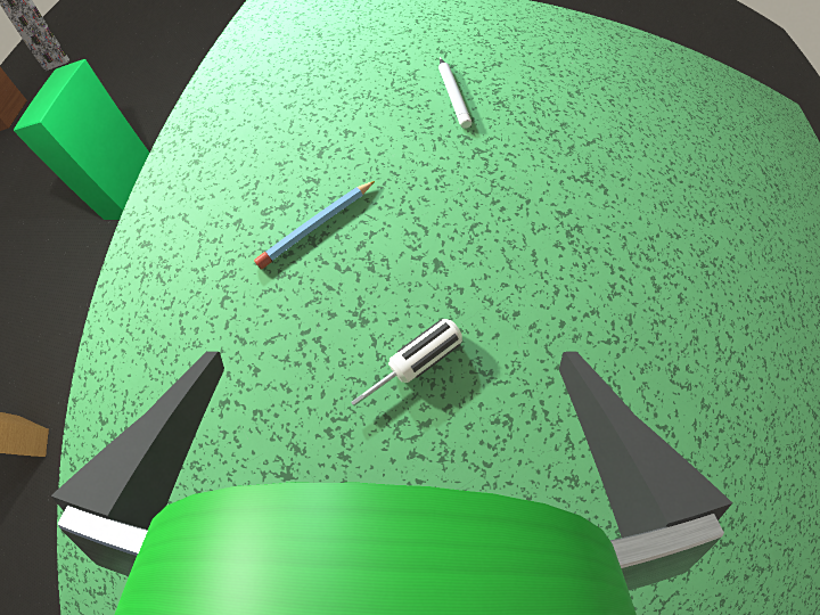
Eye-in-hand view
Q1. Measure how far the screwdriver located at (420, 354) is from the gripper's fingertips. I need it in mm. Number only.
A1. 158

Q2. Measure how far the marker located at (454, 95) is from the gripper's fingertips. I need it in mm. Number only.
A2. 350

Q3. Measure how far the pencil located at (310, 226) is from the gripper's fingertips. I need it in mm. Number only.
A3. 232

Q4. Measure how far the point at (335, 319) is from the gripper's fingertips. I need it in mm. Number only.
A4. 194

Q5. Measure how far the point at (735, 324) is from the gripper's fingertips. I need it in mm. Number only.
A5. 382

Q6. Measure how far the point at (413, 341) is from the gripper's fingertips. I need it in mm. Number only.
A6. 167

